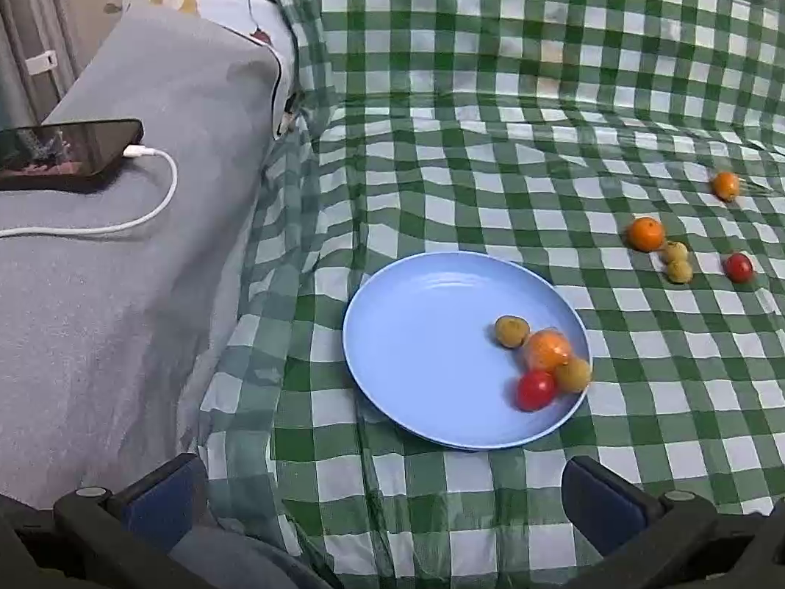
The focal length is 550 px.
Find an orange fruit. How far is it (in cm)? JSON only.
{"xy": [548, 349], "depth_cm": 41.0}
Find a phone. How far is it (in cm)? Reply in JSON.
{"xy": [79, 156], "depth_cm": 32.7}
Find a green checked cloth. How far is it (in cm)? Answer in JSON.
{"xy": [540, 37], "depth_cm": 66.4}
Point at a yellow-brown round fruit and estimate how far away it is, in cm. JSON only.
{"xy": [511, 329], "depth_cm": 43.6}
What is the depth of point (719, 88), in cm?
68.0
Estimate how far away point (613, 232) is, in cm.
55.8
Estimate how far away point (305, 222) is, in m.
0.525
